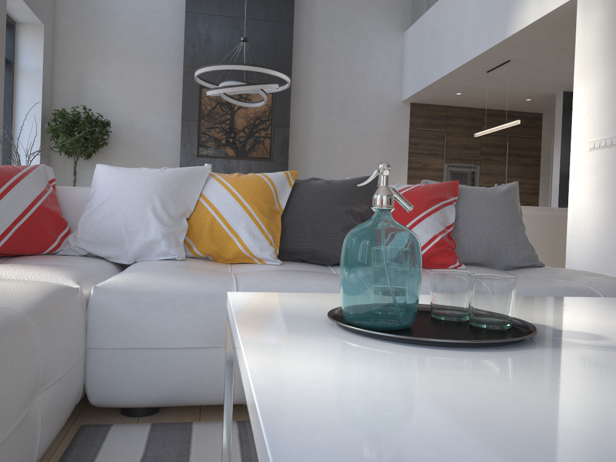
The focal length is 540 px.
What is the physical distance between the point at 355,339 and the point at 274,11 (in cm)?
759

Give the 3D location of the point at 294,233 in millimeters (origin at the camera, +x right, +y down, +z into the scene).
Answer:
(-56, 9, 2270)

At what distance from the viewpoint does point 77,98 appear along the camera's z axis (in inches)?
295

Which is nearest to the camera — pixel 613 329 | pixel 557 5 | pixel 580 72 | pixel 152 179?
pixel 613 329

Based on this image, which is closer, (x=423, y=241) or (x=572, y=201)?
(x=423, y=241)

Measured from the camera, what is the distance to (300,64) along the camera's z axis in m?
8.03

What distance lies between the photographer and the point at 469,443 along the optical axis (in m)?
0.41

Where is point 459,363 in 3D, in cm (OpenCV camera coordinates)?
(18, 16, 66)

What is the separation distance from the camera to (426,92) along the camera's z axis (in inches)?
303

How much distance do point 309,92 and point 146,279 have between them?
684 centimetres

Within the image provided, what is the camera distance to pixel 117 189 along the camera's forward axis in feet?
7.23

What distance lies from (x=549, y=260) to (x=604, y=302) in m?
4.53

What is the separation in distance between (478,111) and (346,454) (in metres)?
8.83

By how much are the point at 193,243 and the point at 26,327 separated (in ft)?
3.78

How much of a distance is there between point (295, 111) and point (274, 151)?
79 cm

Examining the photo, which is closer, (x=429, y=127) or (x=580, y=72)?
(x=580, y=72)

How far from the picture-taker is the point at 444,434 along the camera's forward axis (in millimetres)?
429

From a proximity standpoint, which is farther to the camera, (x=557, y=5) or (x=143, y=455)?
(x=557, y=5)

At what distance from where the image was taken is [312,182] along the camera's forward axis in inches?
95.3

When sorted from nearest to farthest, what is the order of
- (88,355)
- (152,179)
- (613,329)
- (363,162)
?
(613,329)
(88,355)
(152,179)
(363,162)

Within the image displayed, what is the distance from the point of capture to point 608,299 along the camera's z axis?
134cm

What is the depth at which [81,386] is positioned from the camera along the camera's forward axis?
1524 millimetres

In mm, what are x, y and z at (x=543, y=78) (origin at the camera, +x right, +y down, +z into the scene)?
(2914, -1894, 6729)
